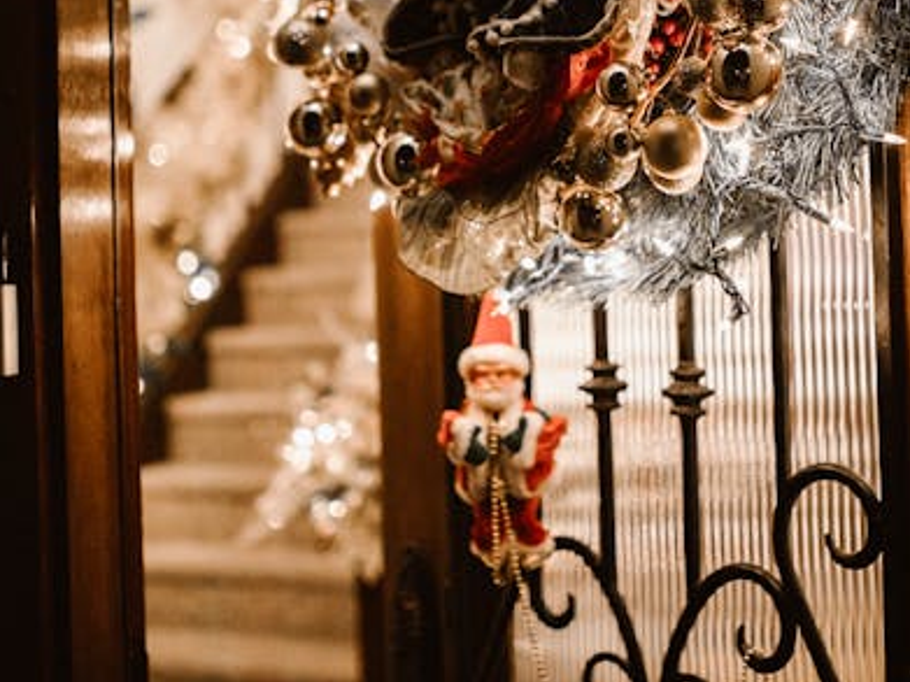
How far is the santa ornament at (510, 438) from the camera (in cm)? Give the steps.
Opposite edges: (477, 314), (550, 552)
True size ≈ 23.7 cm
Apparent size = √((550 − 477)² + (552 − 314)²) = 249 px
Focal length ≈ 1800 px
Depth = focal length × true size ÷ apparent size = 1800 × 23.7 ÷ 249 = 171.3 cm
